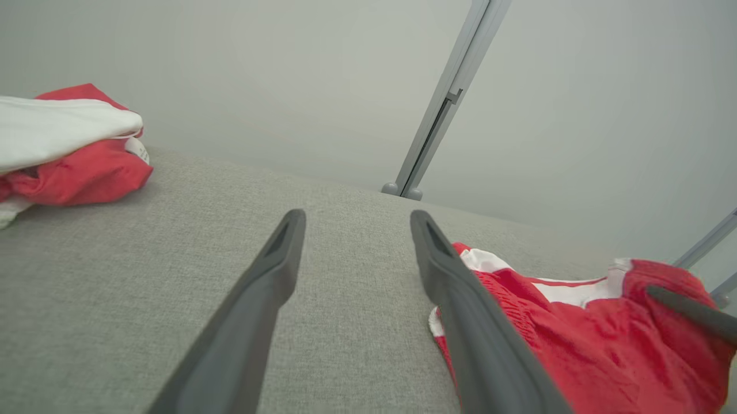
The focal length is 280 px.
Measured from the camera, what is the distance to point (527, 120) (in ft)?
2.16

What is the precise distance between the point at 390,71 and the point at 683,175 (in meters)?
0.91

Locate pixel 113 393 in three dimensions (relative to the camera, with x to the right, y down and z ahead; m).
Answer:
(-0.133, 0.101, 0.139)

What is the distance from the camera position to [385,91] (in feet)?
1.98

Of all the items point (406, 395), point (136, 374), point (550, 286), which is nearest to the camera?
point (136, 374)

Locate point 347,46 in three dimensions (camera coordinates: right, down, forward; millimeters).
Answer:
(-39, -302, 549)

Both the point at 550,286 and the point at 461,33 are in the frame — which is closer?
the point at 550,286

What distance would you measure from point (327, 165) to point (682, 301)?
62.0 cm

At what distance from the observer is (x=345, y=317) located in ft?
0.71

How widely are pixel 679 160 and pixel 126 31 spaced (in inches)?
53.38

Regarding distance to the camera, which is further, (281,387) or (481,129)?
(481,129)

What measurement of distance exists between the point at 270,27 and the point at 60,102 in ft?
1.26

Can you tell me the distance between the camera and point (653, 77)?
0.61 metres

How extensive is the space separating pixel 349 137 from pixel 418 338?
1.673 ft

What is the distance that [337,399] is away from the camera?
0.556 ft

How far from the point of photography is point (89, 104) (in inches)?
9.73

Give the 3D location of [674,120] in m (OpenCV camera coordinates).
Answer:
(0.777, -0.203, 0.674)

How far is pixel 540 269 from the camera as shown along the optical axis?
0.36 metres

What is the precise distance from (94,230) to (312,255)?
0.17 metres

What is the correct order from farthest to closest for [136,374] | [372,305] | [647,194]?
[647,194]
[372,305]
[136,374]

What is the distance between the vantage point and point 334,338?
0.20 meters

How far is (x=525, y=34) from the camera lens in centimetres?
55.7
